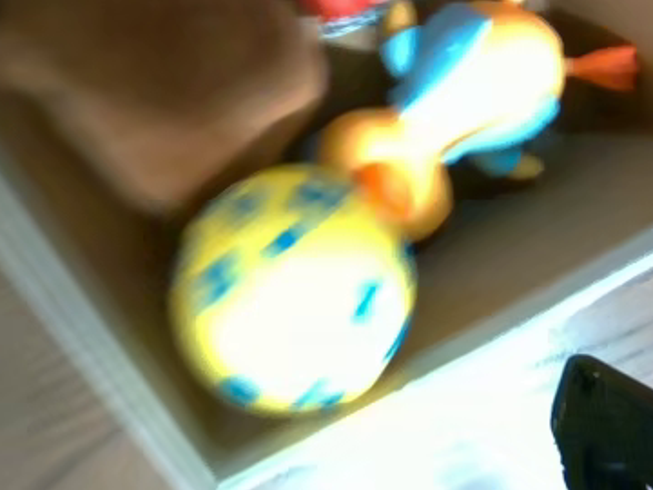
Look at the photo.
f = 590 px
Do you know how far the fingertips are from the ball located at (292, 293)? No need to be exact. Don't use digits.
fifty-five millimetres
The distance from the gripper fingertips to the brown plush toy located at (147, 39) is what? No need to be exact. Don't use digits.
one hundred two millimetres
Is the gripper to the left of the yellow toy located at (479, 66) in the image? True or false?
true
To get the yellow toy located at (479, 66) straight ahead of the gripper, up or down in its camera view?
up
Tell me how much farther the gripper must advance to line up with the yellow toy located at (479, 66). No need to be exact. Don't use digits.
one hundred fifteen millimetres
